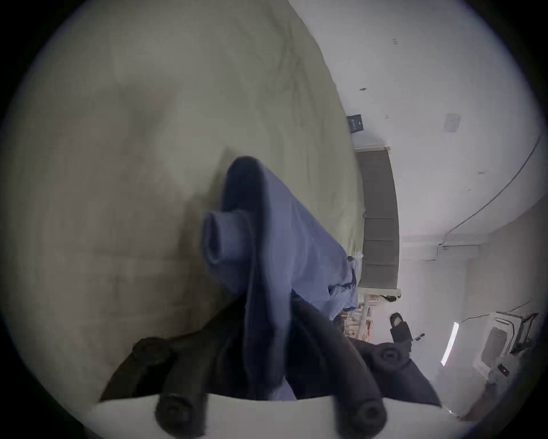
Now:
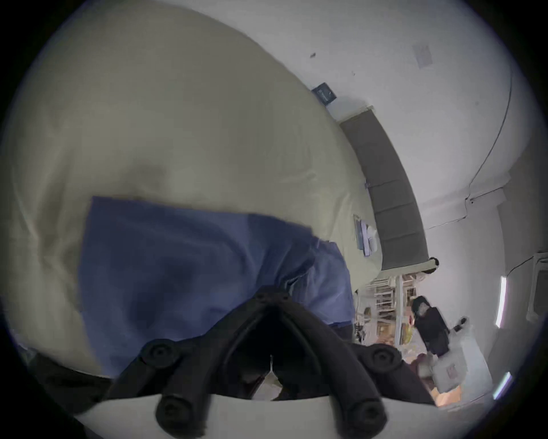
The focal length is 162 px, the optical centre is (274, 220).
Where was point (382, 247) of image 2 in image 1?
[362, 268]
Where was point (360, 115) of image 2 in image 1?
[376, 151]
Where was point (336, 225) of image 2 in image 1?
[347, 249]
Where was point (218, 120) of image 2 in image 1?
[327, 170]
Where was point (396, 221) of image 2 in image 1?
[380, 252]
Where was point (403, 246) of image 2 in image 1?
[379, 272]
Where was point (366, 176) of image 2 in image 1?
[366, 207]
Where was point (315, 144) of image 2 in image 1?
[348, 182]
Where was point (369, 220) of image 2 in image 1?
[360, 246]
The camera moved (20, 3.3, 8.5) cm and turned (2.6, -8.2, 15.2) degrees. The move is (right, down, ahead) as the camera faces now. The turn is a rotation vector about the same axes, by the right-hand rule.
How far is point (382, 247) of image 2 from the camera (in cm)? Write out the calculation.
In image 1: (362, 268)
Lens distortion: too large to triangulate
Depth ≈ 75.4 cm
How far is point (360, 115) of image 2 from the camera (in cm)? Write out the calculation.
In image 1: (376, 151)
Lens distortion: too large to triangulate
Depth ≈ 95.4 cm
